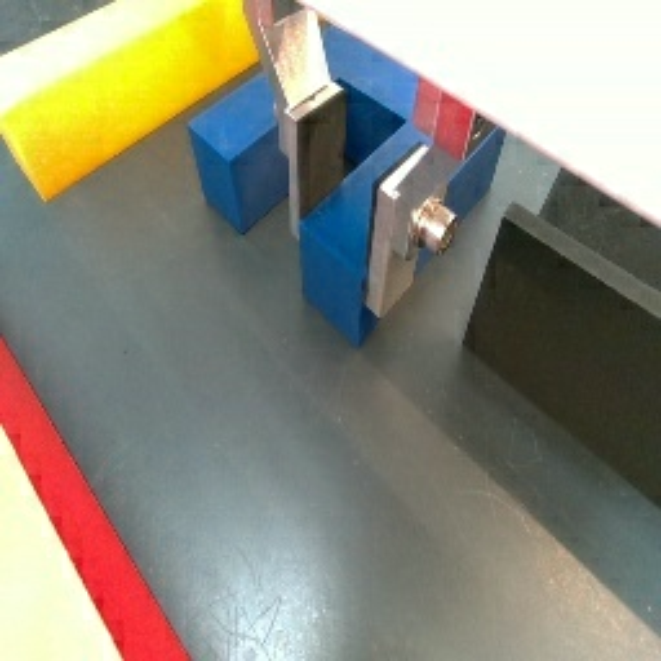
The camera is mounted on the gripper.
the depth at the spot at pixel 512,89? [millimetres]
Answer: 65 mm
Need to know the nearer one: the spot at pixel 132,311 or the spot at pixel 450,548.
Answer: the spot at pixel 450,548
Relative to the spot at pixel 571,321, how far back does the spot at pixel 324,169 sit? [millimetres]
Answer: 37 mm
